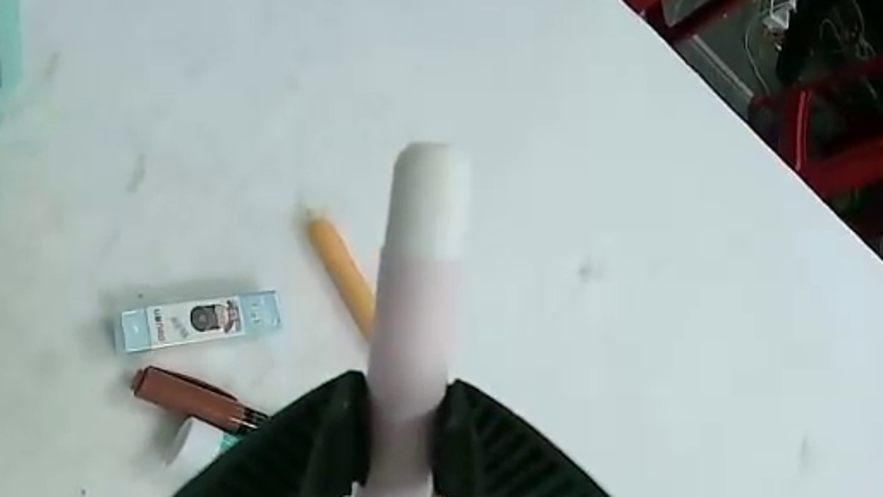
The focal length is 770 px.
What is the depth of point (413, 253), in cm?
13.0
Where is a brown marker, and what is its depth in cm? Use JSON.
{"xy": [181, 394], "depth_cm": 28.5}
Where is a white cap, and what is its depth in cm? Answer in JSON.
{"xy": [201, 442], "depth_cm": 28.8}
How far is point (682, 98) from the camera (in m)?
0.50
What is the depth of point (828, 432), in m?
0.51
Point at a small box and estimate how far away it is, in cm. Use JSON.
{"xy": [246, 313], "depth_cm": 31.6}
